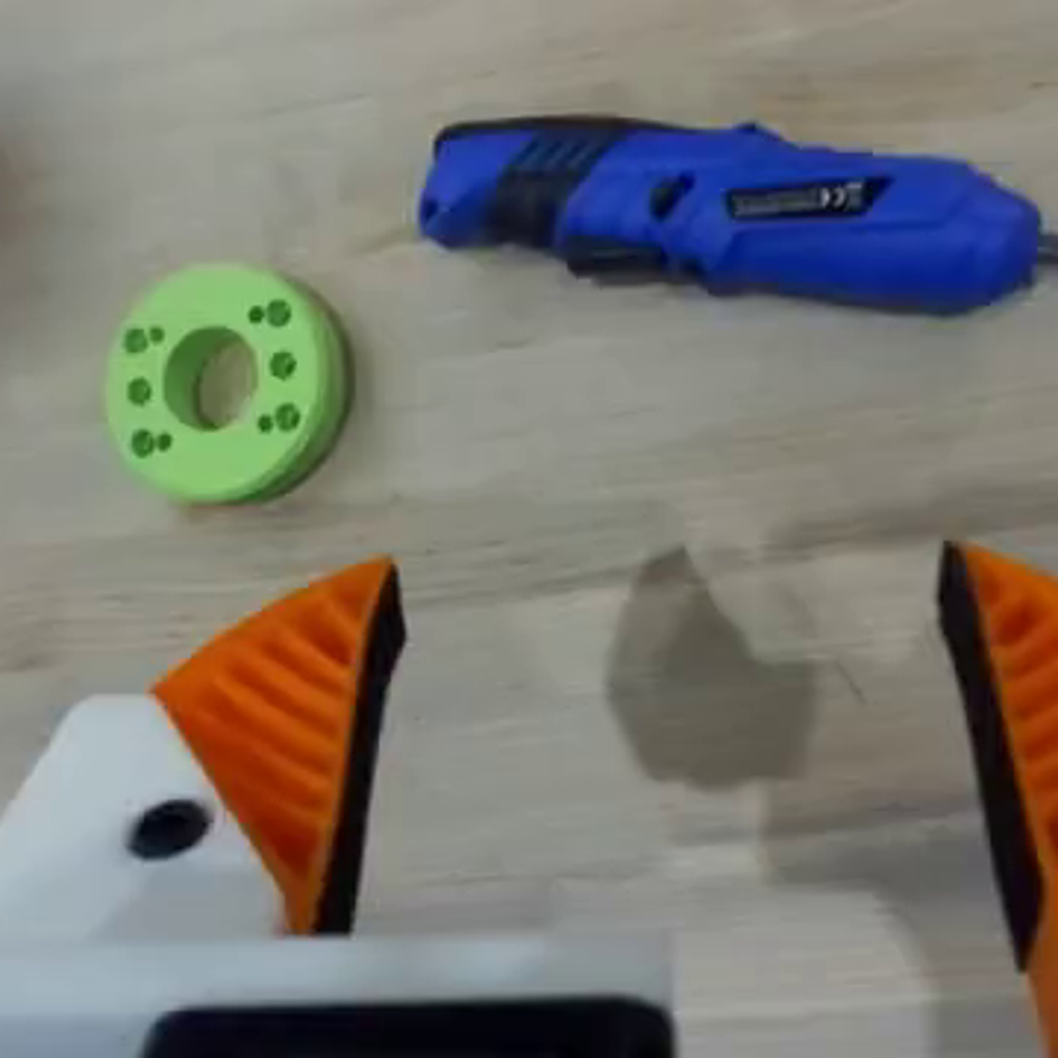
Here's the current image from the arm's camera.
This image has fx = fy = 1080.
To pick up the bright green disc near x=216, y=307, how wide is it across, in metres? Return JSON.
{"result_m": 0.090}
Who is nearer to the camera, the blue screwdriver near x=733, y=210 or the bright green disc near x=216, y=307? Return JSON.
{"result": "blue screwdriver"}
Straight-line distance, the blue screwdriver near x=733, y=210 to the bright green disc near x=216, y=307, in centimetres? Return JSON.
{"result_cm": 19.1}
